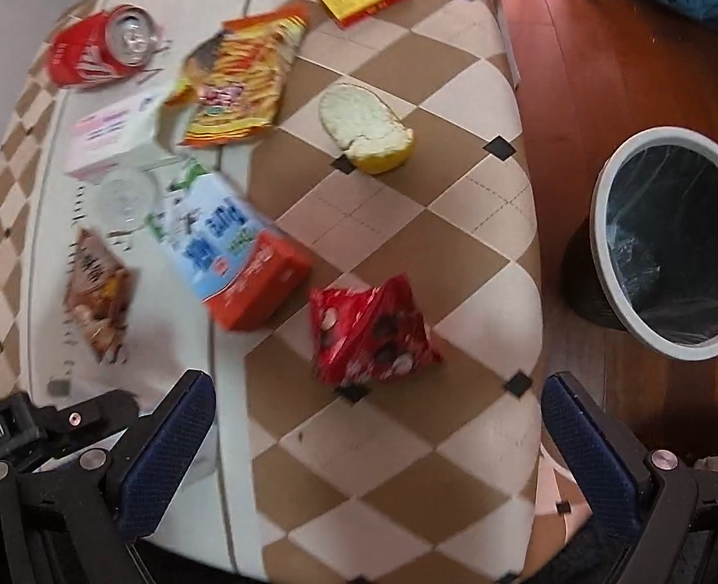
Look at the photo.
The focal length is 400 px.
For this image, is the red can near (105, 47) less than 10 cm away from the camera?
No

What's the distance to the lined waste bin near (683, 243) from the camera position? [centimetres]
The lined waste bin near (683, 243) sits about 42.6 cm away.

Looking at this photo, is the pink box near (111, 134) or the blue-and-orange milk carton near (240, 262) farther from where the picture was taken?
The pink box, I'd say.

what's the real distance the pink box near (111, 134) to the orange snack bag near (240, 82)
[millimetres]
Somewhere around 98 mm.

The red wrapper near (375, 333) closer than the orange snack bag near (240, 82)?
Yes

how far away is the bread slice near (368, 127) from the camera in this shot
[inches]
Its depth is about 7.9 in.

